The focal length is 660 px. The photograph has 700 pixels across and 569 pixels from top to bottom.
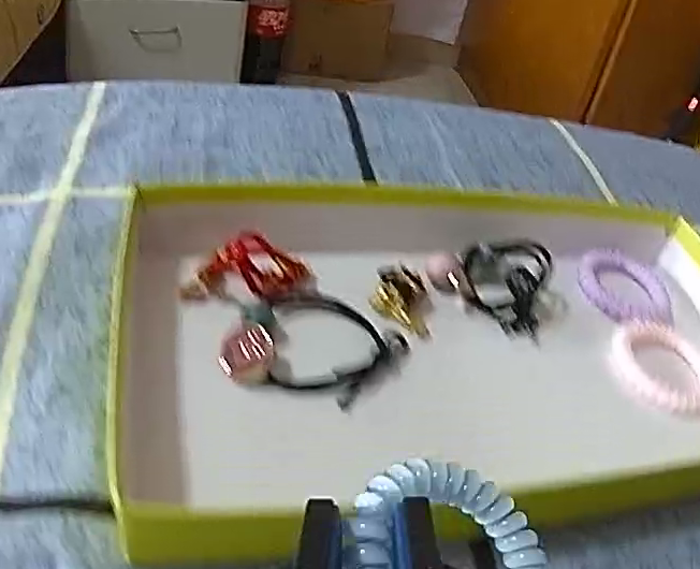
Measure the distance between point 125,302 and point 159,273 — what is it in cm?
4.5

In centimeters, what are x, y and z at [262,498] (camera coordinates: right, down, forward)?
(-2.7, 6.6, 19.5)

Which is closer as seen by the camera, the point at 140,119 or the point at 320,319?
the point at 320,319

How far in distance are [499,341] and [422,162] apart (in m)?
0.14

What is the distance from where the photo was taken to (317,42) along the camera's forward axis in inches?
62.10

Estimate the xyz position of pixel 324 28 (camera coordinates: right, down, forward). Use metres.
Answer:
(-0.064, -0.638, 1.557)

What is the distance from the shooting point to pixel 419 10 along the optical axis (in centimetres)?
176.6

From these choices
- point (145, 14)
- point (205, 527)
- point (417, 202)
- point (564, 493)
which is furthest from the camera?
point (145, 14)

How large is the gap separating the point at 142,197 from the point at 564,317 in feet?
0.62

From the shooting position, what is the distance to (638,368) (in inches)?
10.36

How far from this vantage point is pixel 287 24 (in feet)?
5.01

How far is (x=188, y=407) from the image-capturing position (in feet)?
0.71

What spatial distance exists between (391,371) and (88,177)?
7.18 inches

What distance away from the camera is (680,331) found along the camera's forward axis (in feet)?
0.98

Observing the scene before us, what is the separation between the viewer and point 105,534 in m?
0.17

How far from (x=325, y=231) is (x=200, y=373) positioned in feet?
0.30

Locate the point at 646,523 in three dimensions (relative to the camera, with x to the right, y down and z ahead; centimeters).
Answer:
(10.8, 8.5, 21.1)

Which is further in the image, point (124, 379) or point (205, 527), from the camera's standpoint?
point (124, 379)

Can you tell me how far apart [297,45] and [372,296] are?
144.0cm

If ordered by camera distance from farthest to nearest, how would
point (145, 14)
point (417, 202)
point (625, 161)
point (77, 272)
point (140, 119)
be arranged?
1. point (145, 14)
2. point (625, 161)
3. point (140, 119)
4. point (417, 202)
5. point (77, 272)

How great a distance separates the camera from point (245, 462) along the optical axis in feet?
0.67

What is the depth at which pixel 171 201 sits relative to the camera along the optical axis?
0.867ft

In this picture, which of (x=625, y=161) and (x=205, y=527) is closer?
(x=205, y=527)
